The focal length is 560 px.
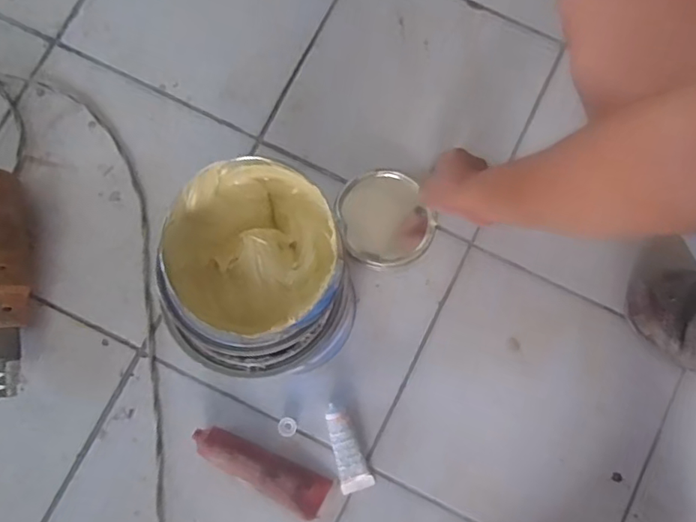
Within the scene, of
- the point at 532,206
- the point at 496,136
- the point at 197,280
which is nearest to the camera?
the point at 197,280

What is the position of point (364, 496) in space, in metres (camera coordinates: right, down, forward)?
(0.020, 0.277, 0.648)

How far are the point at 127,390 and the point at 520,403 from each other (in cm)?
48.2

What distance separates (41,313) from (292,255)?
1.436 ft

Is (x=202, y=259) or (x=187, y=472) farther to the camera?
(x=187, y=472)

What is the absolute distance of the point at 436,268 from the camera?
0.693m

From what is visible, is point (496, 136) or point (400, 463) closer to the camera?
point (400, 463)

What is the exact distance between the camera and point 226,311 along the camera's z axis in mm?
428

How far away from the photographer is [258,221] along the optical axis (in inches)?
18.32

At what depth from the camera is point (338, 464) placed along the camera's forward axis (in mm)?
647

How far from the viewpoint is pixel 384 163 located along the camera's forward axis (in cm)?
73.8

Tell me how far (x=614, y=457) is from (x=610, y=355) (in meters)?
0.124

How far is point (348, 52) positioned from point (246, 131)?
17.7 centimetres

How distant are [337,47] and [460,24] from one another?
172 millimetres

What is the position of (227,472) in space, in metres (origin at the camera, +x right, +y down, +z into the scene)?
(-0.138, 0.245, 0.649)

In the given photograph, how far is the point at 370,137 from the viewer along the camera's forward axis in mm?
749

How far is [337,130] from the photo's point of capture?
0.749 metres

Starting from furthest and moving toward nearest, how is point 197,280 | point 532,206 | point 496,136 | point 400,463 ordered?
1. point 496,136
2. point 400,463
3. point 532,206
4. point 197,280

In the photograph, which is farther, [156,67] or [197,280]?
[156,67]

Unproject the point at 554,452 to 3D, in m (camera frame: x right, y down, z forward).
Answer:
(0.255, 0.235, 0.665)

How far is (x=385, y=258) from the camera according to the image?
0.702 meters

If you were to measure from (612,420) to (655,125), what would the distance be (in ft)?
1.479

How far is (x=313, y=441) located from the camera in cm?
66.5
